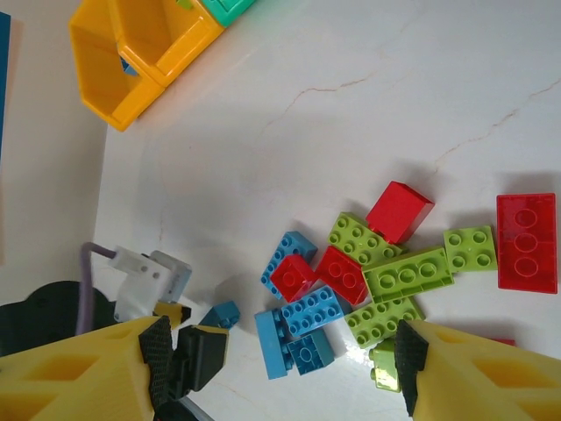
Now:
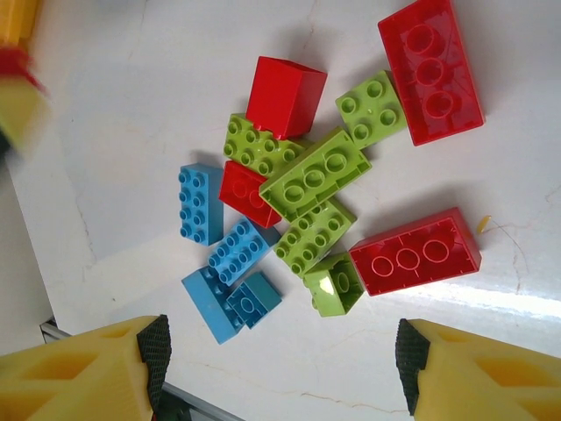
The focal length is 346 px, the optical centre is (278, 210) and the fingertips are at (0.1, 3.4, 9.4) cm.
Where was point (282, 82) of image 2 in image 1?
[406, 205]
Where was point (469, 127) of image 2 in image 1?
[544, 291]
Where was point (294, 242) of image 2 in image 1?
[367, 319]
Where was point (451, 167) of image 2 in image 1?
[518, 310]
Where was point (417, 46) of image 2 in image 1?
[522, 222]
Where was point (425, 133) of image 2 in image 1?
[509, 282]
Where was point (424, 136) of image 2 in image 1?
[508, 284]
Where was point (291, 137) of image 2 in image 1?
[398, 243]
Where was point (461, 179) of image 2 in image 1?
[525, 322]
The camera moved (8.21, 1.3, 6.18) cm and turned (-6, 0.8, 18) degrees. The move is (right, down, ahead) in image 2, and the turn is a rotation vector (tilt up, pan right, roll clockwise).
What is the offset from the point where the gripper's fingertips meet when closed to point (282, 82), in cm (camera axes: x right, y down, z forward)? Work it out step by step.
In image 1: (406, 205)
Lens distortion: small
Without the rotation = (406, 205) rotated by (6, -0.8, -18) degrees = (389, 130)
Parallax in x = 389 − 282 = 107 px
Pixels from centre = 389 − 278 = 111 px
Depth = (focal length × move right − pixels from centre × move ahead) ÷ parallax = (346 × 8.21 − 111 × 6.18) ÷ 107 = (2840.66 − 685.98) ÷ 107 = 2154.68 ÷ 107 = 20.1 cm
Right of the camera = (x − centre x) × depth ÷ focal length = (282 − 278) × 20.1 ÷ 346 = 0.2 cm
Down from the camera = (y − centre y) × depth ÷ focal length = (82 − 210) × 20.1 ÷ 346 = -7.4 cm
Offset = (right, down, depth) − fingertips = (0.2, -7.4, 20.1) − (0.1, 3.4, 9.4) = (0.1, -10.8, 10.7) cm
Between the fingers? no
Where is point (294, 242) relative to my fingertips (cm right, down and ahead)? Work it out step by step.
In image 1: (367, 319)
Lens distortion: small
Without the rotation = (367, 319) rotated by (6, -0.8, -18) degrees = (383, 250)
Parallax in x = 383 − 294 = 89 px
Pixels from centre = 383 − 278 = 105 px
Depth = (focal length × move right − pixels from centre × move ahead) ÷ parallax = (346 × 8.21 − 105 × 6.18) ÷ 89 = (2840.66 − 648.9) ÷ 89 = 2191.76 ÷ 89 = 24.6 cm
Right of the camera = (x − centre x) × depth ÷ focal length = (294 − 278) × 24.6 ÷ 346 = 1.1 cm
Down from the camera = (y − centre y) × depth ÷ focal length = (242 − 210) × 24.6 ÷ 346 = 2.3 cm
Offset = (right, down, depth) − fingertips = (1.1, 2.3, 24.6) − (0.1, 3.4, 9.4) = (1.0, -1.1, 15.2) cm
Between the fingers? no
